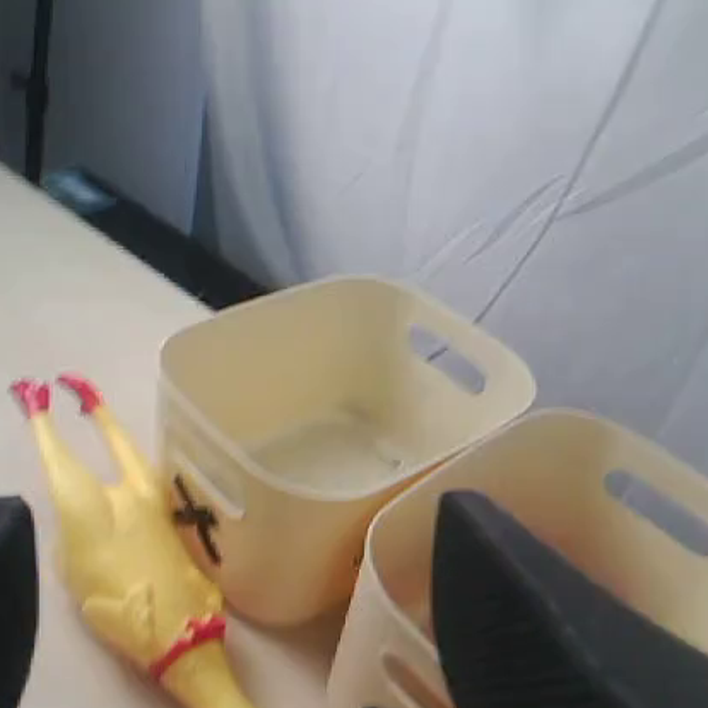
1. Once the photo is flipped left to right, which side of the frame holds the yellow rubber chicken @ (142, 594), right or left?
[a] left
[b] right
b
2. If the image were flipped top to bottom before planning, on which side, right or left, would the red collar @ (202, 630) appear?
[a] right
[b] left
b
